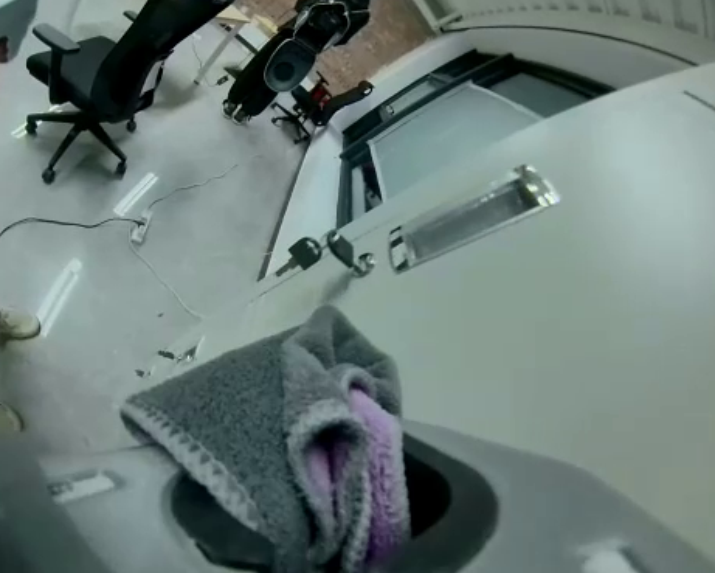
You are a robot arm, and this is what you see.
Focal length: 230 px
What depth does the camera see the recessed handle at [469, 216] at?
14.1 centimeters

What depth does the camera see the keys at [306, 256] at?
18.3 centimeters

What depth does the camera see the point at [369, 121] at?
283.0 centimeters

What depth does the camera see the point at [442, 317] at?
11.8 centimeters

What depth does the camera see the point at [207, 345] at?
31.4 centimeters

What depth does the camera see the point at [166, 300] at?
90.7 centimeters

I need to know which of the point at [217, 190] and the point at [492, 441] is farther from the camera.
The point at [217, 190]

